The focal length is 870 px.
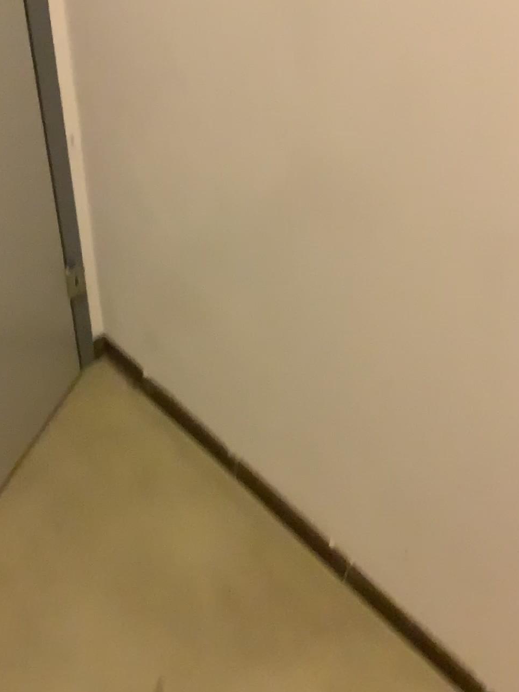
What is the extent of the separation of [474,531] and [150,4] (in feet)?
2.45

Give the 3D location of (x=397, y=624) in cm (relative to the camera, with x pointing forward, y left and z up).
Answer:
(133, -21, -42)

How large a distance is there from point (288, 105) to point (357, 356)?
0.32m

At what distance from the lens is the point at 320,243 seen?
101 centimetres

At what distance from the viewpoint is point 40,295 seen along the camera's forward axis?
141 cm

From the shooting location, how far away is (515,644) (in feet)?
3.74

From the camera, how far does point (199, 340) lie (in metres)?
1.36

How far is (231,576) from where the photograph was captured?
4.54 feet

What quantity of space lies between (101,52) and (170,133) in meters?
0.15

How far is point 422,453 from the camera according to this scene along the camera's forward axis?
1.08 metres

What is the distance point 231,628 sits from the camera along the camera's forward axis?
133 cm

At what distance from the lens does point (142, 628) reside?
4.34 ft

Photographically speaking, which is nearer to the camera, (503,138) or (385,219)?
(503,138)

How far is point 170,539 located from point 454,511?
520 mm

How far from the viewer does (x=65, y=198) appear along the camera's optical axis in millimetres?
1370

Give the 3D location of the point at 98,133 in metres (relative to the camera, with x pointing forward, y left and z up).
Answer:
(1.25, 0.24, 0.31)

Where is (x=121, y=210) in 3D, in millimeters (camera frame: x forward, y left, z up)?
(1322, 211, 208)

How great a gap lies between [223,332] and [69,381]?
0.45 meters

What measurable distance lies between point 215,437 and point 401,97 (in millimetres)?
815
